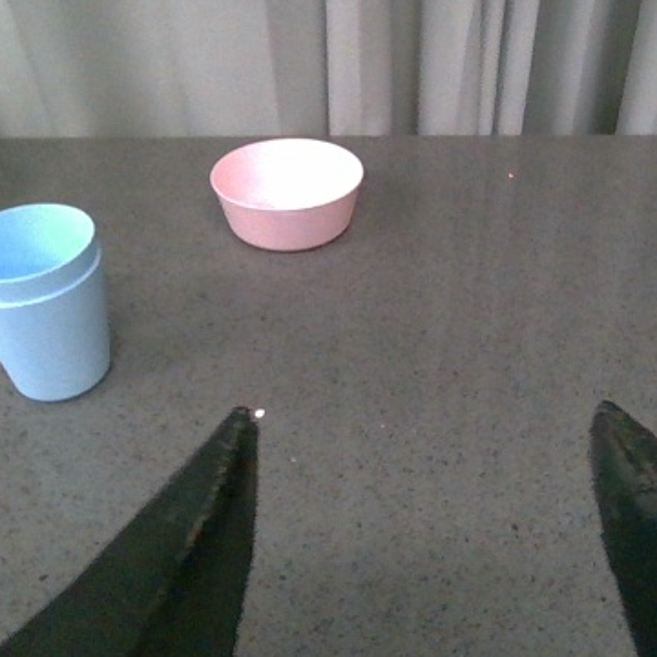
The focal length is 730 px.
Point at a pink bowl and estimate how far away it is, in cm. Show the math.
Location: (285, 192)
Edge pixels: (218, 195), (356, 195)
Size in the image = 356 − 218 = 138 px
Actual size ≈ 11.2 cm
Distance = focal length × actual size / size in the image = 730 × 11.2 / 138 = 59.2 cm
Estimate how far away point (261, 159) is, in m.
0.624
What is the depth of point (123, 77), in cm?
73.4
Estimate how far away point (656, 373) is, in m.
0.445
